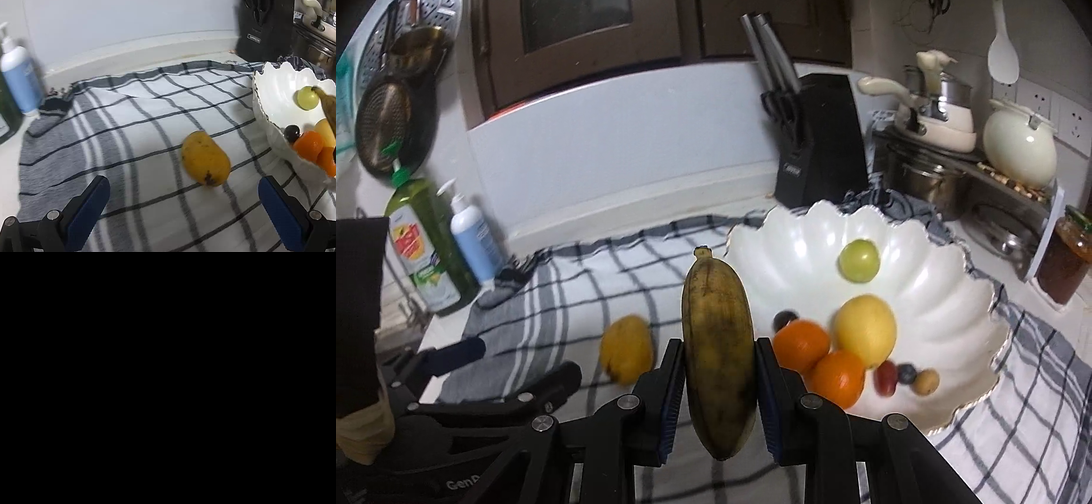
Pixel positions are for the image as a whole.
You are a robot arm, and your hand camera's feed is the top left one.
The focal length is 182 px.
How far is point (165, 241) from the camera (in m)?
0.156
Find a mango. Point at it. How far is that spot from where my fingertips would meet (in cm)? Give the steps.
Where the fingertips would meet: at (183, 172), depth ≈ 13.1 cm
Mango: at (205, 162), depth ≈ 18.9 cm
Ahead = object depth - fingertip depth = 18.9 - 13.1 = 5.8 cm
Right of the fingertips ≈ 2.3 cm
Down from the fingertips ≈ 0.5 cm
Distance = √(ahead² + right² + down²) = √(5.8² + 2.3² + 0.5²) = 6.3 cm
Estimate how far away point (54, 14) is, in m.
0.224
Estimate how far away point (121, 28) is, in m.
0.324
